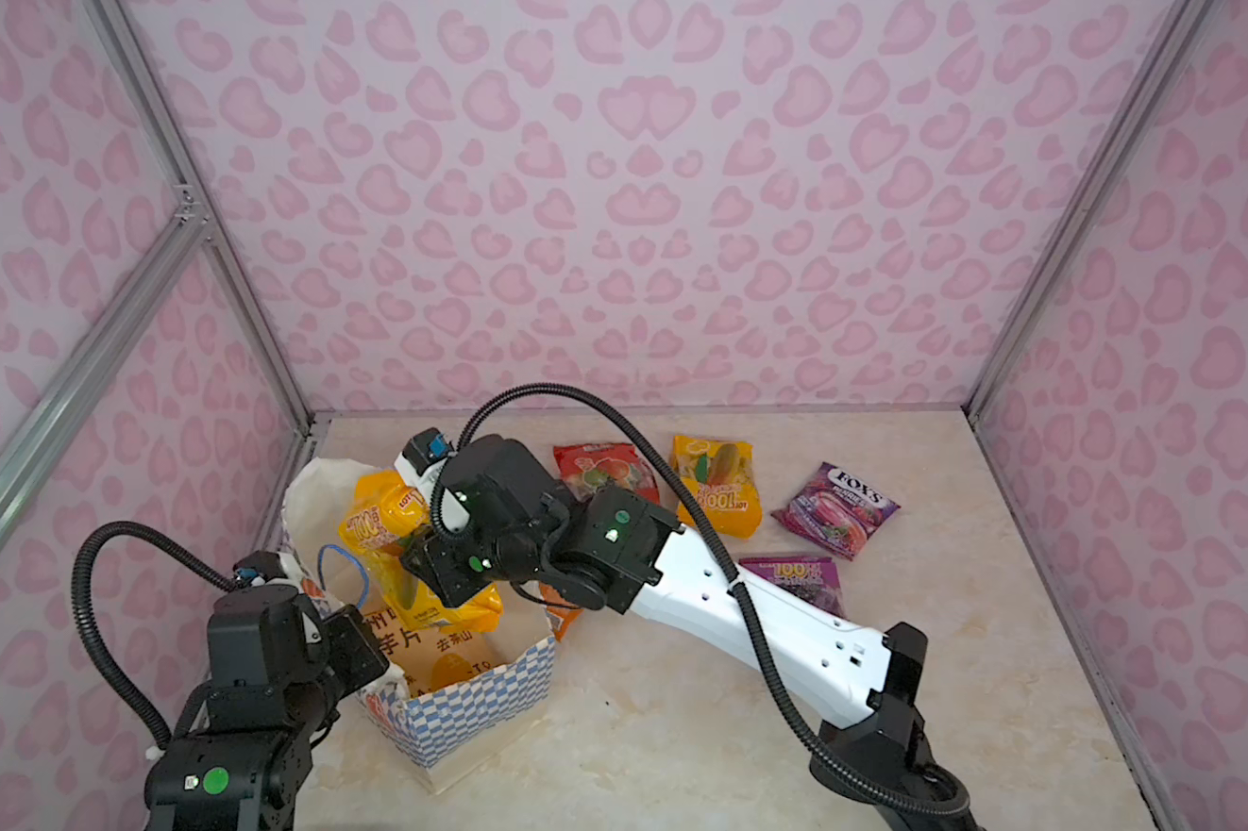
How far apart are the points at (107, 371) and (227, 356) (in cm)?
30.7
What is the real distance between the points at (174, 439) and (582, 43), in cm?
71.6
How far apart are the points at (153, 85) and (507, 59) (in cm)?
41.2
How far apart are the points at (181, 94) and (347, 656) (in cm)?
72.2
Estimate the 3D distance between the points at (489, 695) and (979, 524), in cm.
80.9
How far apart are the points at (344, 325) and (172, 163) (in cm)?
31.1
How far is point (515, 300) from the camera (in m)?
1.10
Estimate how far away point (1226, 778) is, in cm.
79.7
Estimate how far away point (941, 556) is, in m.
1.04
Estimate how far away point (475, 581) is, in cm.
61.8
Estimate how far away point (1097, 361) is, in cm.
98.9
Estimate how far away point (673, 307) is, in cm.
110.6
